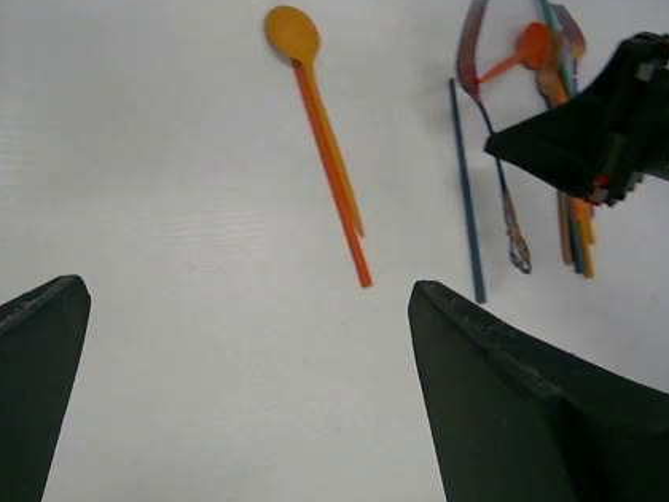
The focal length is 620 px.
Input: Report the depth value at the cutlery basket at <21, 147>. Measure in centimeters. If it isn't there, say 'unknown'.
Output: unknown
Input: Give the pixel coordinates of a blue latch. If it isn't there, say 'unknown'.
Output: unknown
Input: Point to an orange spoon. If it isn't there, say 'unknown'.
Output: <293, 32>
